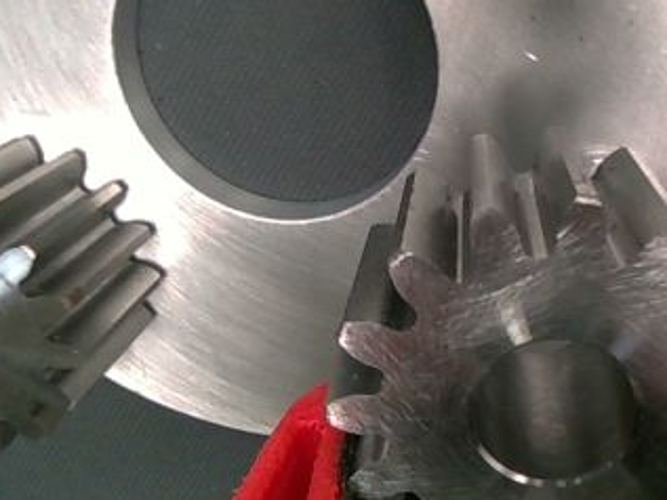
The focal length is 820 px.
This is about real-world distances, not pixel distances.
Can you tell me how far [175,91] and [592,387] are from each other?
0.294 ft

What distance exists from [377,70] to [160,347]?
0.06 metres

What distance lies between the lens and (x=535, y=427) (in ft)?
0.25

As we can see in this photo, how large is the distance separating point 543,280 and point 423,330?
0.01 meters

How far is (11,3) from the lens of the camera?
131mm

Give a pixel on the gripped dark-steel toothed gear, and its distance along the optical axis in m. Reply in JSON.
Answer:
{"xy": [554, 377], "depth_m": 0.074}

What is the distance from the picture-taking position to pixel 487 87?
0.390ft

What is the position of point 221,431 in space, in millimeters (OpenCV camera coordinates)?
(-21, 35, 163)

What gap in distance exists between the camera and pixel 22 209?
122 mm

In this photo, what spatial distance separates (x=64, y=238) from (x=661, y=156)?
0.09 metres

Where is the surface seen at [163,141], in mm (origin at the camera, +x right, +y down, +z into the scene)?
(-28, -18, 139)

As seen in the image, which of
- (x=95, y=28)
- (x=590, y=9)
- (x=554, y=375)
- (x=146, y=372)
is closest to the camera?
(x=554, y=375)

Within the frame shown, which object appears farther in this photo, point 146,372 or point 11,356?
point 146,372

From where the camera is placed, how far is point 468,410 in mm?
75

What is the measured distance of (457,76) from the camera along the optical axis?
0.391 ft

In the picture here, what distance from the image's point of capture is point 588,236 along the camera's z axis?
0.221 feet

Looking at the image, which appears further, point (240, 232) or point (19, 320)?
point (240, 232)

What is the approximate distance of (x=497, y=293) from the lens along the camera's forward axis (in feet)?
0.23
